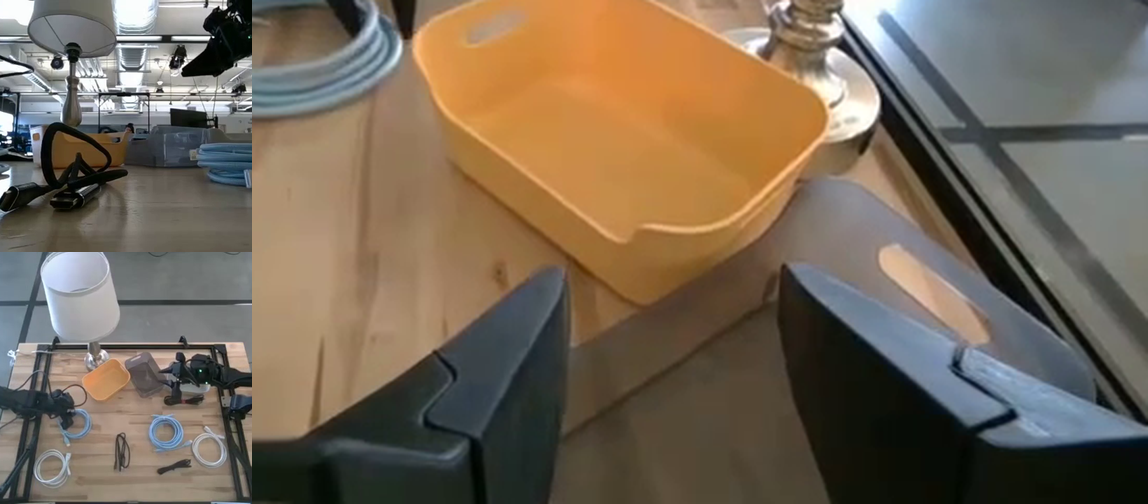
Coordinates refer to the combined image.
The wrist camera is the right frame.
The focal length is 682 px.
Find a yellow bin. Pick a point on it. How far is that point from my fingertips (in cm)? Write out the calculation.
Where the fingertips would meet: pixel (693, 305), depth ≈ 10.9 cm
Yellow bin: pixel (619, 107), depth ≈ 45.6 cm
Forward = object depth − fingertip depth = 45.6 − 10.9 = 34.7 cm
Right of the fingertips ≈ -1.6 cm
Down from the fingertips ≈ -7.3 cm
Straight-line distance = √(forward² + right² + down²) = √(34.7² + (-1.6)² + (-7.3)²) = 35.5 cm
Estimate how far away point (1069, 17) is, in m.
2.54
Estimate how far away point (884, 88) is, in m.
0.49
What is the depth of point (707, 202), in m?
0.40
